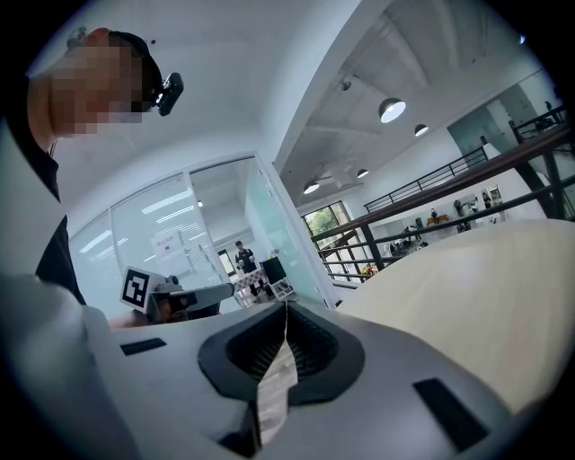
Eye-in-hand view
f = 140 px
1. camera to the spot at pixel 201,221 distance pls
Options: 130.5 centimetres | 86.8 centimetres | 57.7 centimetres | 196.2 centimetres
130.5 centimetres
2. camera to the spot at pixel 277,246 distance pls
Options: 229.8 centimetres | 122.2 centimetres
229.8 centimetres
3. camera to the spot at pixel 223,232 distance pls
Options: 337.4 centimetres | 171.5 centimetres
337.4 centimetres
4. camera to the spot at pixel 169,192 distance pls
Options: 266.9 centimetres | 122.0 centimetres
122.0 centimetres
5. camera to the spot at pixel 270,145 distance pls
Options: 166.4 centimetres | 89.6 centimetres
166.4 centimetres
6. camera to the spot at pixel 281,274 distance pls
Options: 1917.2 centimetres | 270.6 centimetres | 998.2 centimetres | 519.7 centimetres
270.6 centimetres
